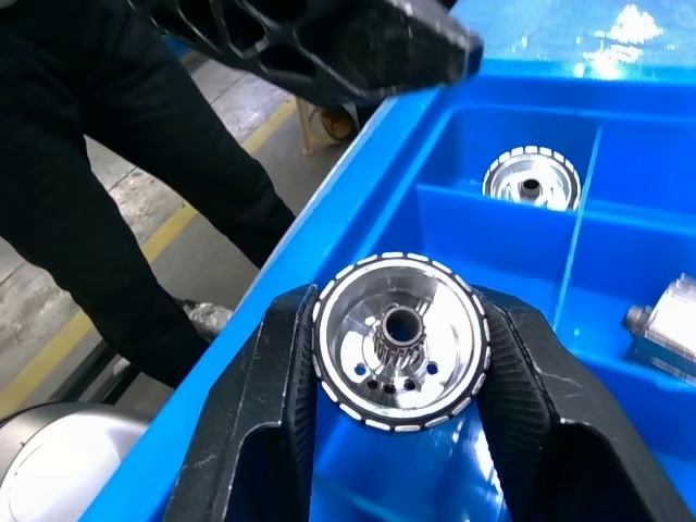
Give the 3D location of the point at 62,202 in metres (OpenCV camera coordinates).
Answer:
(-0.362, -0.076, 0.545)

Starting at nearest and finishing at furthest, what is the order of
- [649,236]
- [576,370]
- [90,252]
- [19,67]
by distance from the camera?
[576,370], [649,236], [19,67], [90,252]

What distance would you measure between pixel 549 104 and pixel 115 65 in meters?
0.551

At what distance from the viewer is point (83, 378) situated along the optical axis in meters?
0.895

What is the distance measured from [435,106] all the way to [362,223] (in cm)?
6.6

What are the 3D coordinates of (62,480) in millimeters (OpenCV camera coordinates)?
(-168, 131, 252)

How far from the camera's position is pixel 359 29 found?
6.4cm

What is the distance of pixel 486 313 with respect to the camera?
3.32 inches

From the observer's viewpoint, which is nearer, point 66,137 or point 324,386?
point 324,386

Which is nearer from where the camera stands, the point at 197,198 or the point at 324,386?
the point at 324,386

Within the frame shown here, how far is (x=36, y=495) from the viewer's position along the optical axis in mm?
242

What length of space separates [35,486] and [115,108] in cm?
48.2

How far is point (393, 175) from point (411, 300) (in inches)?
2.79

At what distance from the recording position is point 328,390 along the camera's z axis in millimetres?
80

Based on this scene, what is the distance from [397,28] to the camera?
6.1cm

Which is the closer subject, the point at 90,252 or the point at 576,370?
the point at 576,370

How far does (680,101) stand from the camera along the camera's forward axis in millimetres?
141

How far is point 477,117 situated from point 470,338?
123 millimetres

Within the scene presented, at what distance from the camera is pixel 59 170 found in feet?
1.733

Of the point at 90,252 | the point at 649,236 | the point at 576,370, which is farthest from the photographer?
the point at 90,252

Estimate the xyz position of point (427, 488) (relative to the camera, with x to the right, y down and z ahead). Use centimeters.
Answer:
(2.4, 6.5, 12.2)

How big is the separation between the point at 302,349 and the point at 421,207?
0.100 m

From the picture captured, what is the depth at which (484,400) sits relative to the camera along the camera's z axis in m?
0.085
